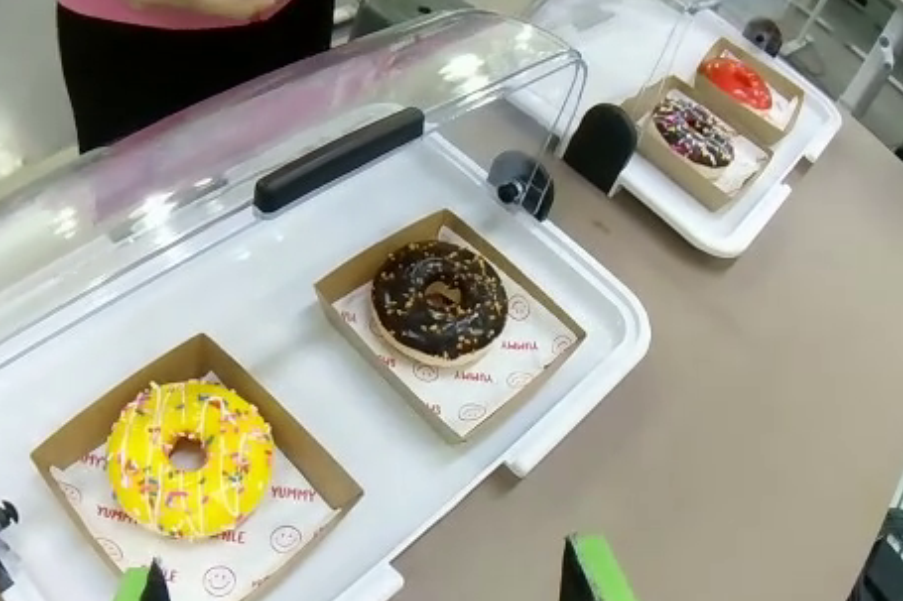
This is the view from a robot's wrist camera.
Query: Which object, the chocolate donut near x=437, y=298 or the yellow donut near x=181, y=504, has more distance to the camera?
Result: the chocolate donut
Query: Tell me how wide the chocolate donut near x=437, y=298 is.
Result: Approximately 3.6in.
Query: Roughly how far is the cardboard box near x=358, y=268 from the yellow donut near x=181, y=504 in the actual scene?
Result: Close to 7.9in.
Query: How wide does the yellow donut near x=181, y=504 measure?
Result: 3.7in, roughly.
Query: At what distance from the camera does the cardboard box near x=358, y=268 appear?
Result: I'd say 19.1in.
